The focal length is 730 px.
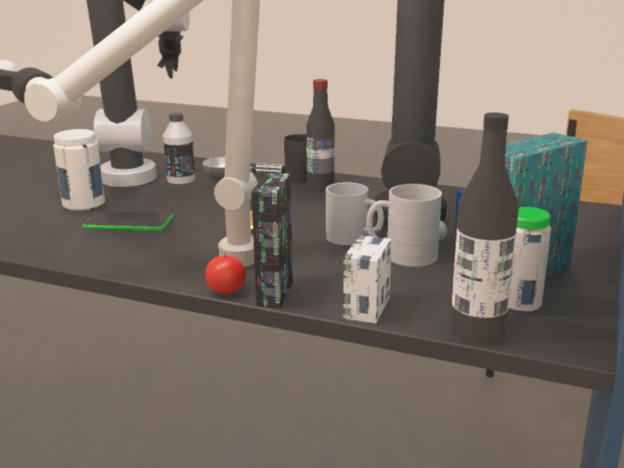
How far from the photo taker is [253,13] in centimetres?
105.2

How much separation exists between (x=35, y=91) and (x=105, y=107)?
22.21 inches

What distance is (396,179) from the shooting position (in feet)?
4.350

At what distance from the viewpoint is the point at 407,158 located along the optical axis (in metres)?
1.307

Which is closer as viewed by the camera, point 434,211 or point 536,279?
point 536,279

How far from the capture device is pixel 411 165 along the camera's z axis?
1.311m

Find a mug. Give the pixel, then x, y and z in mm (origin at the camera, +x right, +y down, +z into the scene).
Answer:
(295, 157), at (-35, -167, 1585)

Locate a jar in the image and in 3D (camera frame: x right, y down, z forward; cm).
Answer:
(79,170), at (-44.9, -12.3, 141.8)

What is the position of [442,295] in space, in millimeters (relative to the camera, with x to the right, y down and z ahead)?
(198, 94, 1096)

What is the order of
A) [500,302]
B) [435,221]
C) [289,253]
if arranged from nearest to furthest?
1. [500,302]
2. [289,253]
3. [435,221]

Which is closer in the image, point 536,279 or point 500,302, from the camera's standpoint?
point 500,302

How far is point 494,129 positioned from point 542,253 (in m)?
0.225

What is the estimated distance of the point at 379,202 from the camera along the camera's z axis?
1197 mm

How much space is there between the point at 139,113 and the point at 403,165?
0.604m

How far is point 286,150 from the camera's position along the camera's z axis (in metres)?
1.595

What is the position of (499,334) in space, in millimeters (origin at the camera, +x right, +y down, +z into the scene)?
(251, 135, 966)

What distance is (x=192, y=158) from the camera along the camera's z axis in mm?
1611

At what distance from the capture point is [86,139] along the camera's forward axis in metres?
1.412

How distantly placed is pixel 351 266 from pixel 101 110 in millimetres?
835
